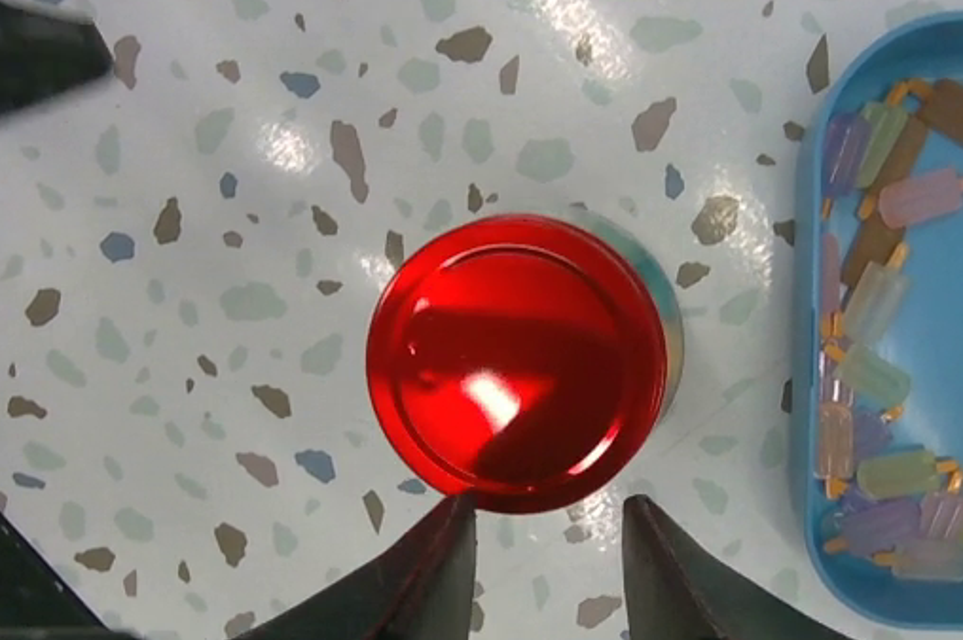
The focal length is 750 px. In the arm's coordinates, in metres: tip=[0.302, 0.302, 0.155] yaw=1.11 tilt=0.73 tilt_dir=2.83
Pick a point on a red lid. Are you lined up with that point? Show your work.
Red lid: at (516, 360)
Spot straight below the gripper: (552, 501)
Offset right in the picture ≈ -0.007 m
Offset up in the picture ≈ 0.030 m
Picture right, in the arm's axes = (cos(yaw), sin(yaw)) = (cos(1.11), sin(1.11)) = (0.445, 0.896)
Picture up, in the arm's axes = (-sin(yaw), cos(yaw)) = (-0.896, 0.445)
Move = offset right × picture right + offset up × picture up = -0.007 × (0.445, 0.896) + 0.030 × (-0.896, 0.445) = (-0.030, 0.007) m
Target = tip + move = (0.302, 0.302) + (-0.030, 0.007) = (0.272, 0.309) m
Length of the move = √((-0.030)² + 0.007²) = 0.031 m
Lined up (within 0.02 m)? 0.031 ≥ 0.02, so no
